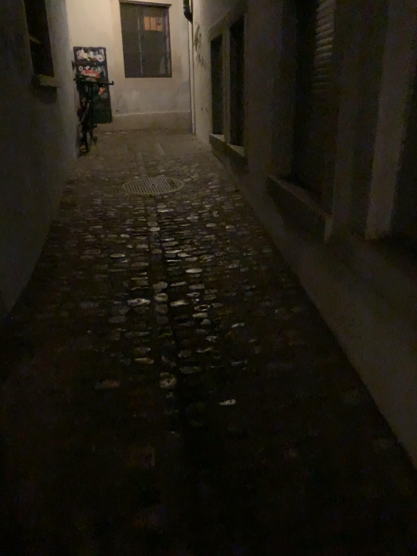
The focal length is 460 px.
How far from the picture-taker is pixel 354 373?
194 centimetres

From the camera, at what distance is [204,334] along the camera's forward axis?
230cm

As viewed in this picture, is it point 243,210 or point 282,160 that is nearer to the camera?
point 282,160

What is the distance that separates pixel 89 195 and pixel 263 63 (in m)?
2.19

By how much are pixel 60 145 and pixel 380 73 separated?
13.1 feet

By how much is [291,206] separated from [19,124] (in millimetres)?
1806

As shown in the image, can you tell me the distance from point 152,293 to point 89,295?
365 millimetres

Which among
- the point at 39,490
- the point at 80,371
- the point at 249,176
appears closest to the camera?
the point at 39,490

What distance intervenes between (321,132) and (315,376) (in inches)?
46.6

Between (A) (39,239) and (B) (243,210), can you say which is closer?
(A) (39,239)

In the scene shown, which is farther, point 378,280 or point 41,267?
point 41,267

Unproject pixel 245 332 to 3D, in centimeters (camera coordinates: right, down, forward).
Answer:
(19, 30, 229)

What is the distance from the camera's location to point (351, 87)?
175 cm

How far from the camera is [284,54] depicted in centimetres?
287

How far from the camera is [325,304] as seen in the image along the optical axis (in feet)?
7.49

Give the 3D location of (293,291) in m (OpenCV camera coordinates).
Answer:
(0.49, 0.11, 2.63)

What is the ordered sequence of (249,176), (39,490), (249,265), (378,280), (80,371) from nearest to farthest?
(39,490), (378,280), (80,371), (249,265), (249,176)

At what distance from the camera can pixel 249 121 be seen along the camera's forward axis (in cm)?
378

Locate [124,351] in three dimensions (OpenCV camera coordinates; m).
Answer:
(-0.40, 0.38, 2.18)

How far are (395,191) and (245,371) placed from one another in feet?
3.15

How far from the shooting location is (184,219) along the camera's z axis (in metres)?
3.88

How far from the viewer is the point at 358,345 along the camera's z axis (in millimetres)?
1871

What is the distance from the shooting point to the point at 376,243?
1.61 m
